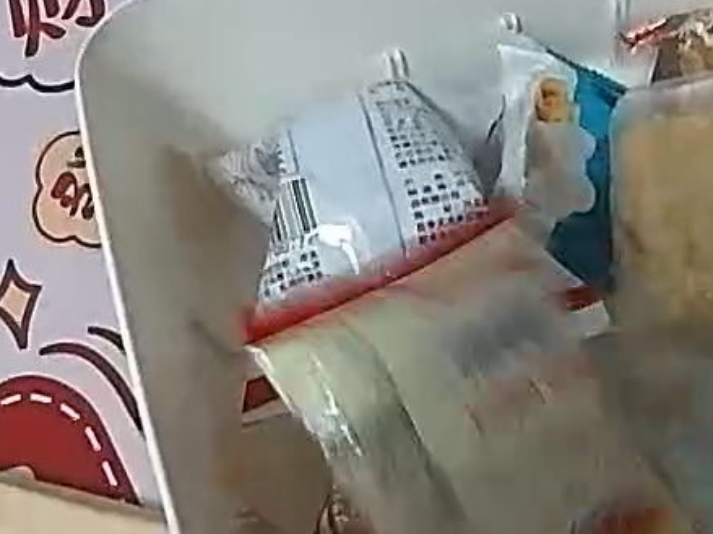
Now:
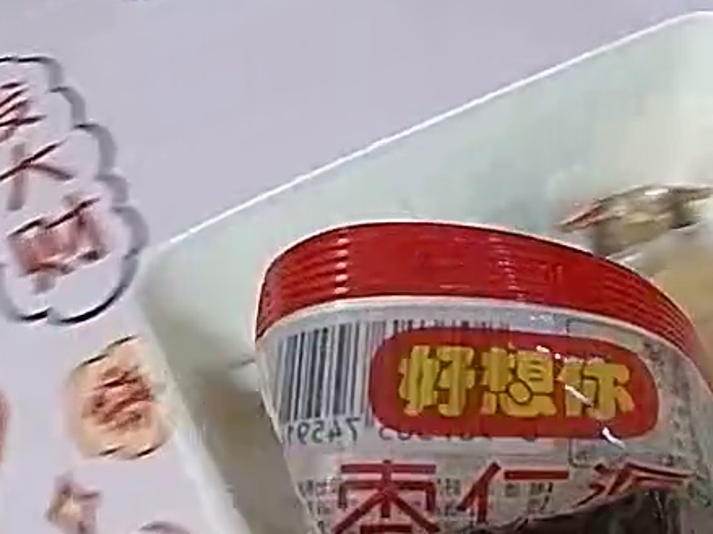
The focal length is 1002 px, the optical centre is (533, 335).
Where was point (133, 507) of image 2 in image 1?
[77, 305]
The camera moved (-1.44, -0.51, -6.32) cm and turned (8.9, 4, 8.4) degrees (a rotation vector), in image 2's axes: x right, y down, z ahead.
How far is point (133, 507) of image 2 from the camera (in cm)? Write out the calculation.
Same point in image 1: (77, 305)
Lens distortion: too large to triangulate
Estimated depth: about 34.5 cm
